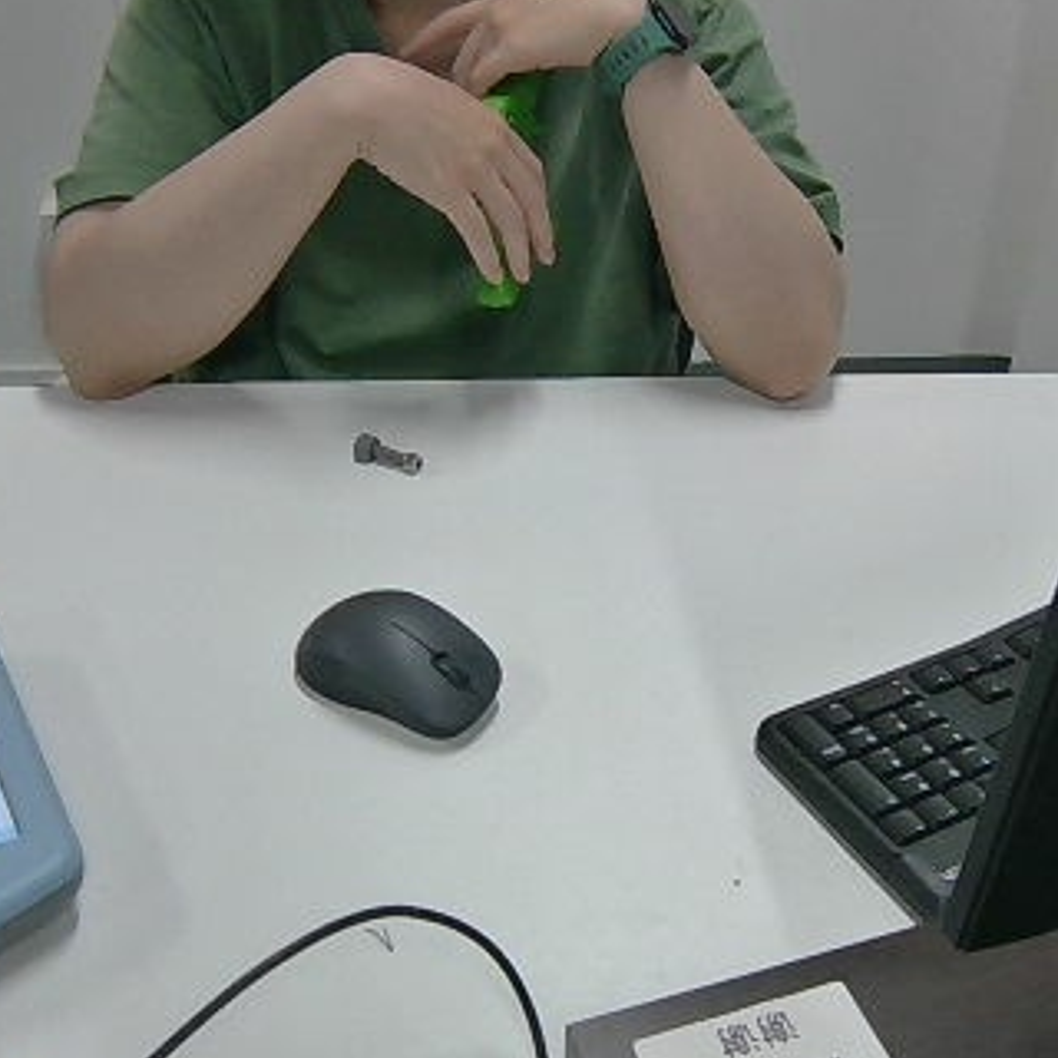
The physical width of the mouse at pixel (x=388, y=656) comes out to 0.063 meters.
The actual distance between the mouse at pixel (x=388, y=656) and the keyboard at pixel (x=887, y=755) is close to 0.241 meters.
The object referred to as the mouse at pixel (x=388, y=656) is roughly 0.100 meters long.
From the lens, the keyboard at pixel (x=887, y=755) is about 0.710 meters away.
